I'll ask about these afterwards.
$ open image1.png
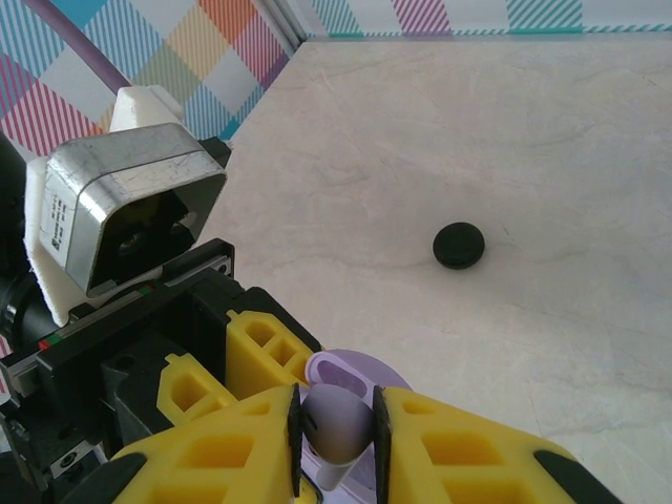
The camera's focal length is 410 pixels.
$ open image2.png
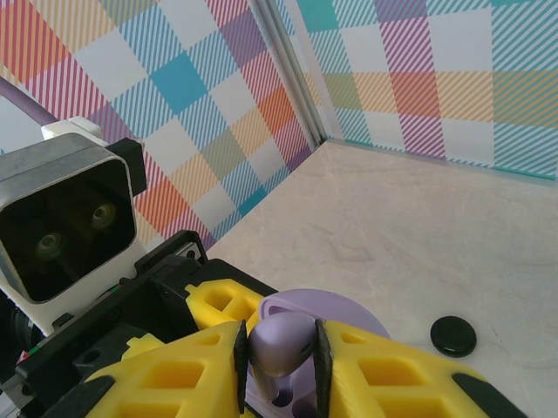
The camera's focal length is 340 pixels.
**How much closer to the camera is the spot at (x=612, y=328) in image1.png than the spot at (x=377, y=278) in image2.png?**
20.0 cm

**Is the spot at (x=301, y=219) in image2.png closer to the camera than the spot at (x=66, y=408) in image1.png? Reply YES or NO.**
NO

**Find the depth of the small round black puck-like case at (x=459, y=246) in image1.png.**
39.8 cm

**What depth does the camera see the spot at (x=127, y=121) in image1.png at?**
13.5 cm

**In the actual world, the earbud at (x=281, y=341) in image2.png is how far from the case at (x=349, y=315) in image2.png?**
3.0 cm

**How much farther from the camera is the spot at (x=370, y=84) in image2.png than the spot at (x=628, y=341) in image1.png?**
36.1 cm

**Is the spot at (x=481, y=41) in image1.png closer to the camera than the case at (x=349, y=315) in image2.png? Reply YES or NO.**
NO

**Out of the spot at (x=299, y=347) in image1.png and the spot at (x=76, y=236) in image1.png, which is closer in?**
The spot at (x=76, y=236) in image1.png

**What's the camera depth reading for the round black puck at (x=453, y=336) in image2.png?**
40.0 cm

